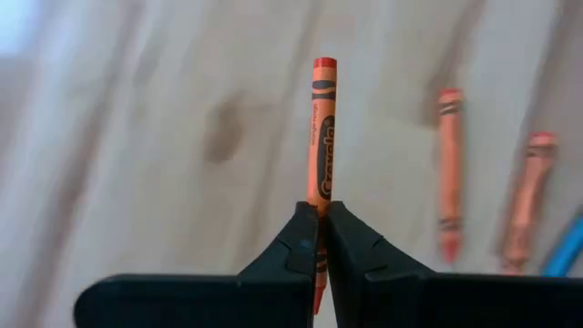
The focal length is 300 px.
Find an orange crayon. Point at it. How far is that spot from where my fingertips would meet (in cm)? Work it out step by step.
Where the fingertips would meet: at (320, 218), depth ≈ 11.0 cm
Orange crayon: at (450, 98), depth ≈ 15.8 cm
Ahead = object depth - fingertip depth = 15.8 - 11.0 = 4.8 cm
Right of the fingertips ≈ 7.5 cm
Down from the fingertips ≈ -5.6 cm
Distance = sqrt(ahead^2 + right^2 + down^2) = sqrt(4.8^2 + 7.5^2 + (-5.6)^2) = 10.5 cm
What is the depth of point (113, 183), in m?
0.157
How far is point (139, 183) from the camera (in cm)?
15.7
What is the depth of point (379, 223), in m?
0.157
